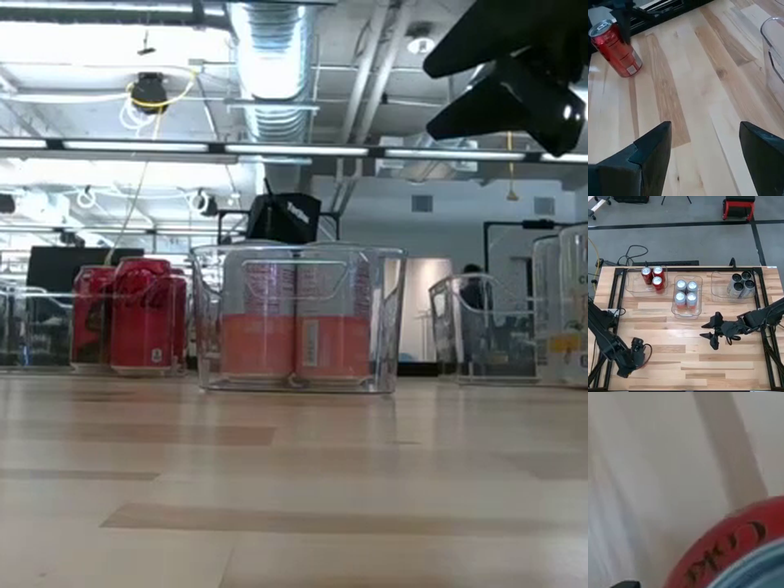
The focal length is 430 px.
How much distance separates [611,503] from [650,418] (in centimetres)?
4.1

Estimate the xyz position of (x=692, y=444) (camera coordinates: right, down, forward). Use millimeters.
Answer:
(4, -20, 194)

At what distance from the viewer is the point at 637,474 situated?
0.195 metres

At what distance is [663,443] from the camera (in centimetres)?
19.5

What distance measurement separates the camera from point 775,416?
192 millimetres

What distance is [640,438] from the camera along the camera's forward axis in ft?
0.642

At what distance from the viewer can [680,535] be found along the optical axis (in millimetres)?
193

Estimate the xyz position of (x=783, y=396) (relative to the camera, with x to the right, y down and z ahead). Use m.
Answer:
(0.044, -0.041, 0.192)

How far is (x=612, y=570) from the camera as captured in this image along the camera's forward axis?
194 millimetres

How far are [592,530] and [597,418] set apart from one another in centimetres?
4.9

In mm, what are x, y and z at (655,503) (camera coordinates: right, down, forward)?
(-13, 6, 194)

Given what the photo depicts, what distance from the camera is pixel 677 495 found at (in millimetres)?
194

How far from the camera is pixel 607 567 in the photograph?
0.638 feet

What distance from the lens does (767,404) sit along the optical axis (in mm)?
192
